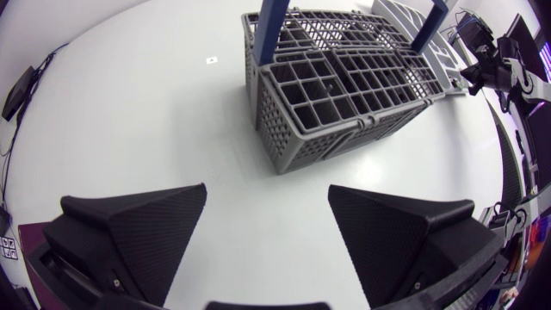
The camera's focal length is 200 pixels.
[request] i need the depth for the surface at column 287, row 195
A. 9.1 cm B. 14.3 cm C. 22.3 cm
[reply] C.
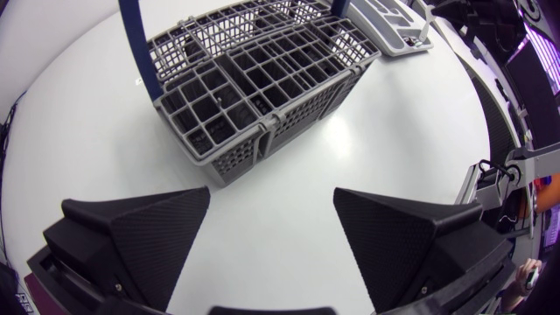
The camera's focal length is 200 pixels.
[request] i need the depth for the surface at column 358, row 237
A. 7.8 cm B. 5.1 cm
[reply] A.
